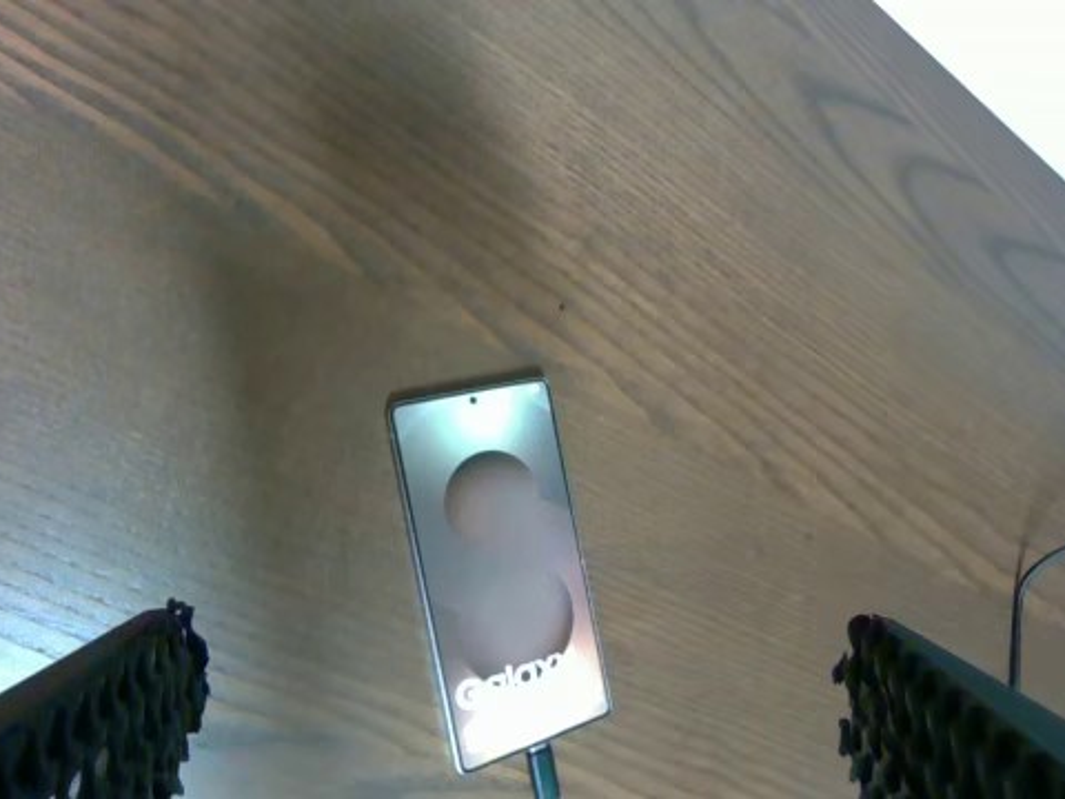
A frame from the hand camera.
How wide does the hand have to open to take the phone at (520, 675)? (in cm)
7.7 centimetres or so.
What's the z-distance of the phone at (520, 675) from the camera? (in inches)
12.7 inches or so.
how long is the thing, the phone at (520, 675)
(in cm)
Around 16.2 centimetres, longest side.
